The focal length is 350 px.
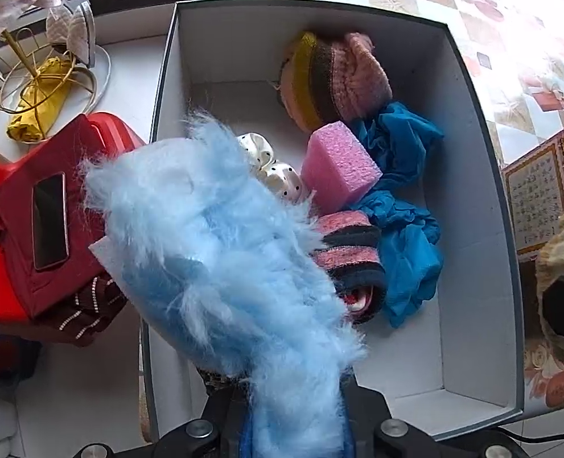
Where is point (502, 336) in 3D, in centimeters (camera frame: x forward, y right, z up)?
(17.7, 13.6, -6.2)

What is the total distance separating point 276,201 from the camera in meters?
0.11

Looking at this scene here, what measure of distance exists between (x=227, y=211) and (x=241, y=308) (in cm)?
2.7

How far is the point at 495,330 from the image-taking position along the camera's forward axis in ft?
0.60

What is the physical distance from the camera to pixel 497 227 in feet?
0.62

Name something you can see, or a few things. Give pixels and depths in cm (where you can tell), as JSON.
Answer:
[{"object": "blue fluff", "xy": [218, 250], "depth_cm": 8.3}, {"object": "box", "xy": [485, 159], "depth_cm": 19.8}, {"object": "gold rack", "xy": [18, 52]}]

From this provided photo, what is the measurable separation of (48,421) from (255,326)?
38.21 inches

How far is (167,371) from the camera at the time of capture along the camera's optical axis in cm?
16.7

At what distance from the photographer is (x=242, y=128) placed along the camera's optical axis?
0.938ft

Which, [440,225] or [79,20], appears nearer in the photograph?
[440,225]

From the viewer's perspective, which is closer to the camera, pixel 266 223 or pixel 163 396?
pixel 266 223

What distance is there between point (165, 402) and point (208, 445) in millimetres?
102

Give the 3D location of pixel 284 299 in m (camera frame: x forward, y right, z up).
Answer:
(0.090, 0.001, -0.018)

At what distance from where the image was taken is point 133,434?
688 mm

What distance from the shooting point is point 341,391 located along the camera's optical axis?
0.289ft

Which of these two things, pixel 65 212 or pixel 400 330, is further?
pixel 65 212

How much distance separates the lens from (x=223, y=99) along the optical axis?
0.960 ft

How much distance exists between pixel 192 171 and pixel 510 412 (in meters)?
0.20
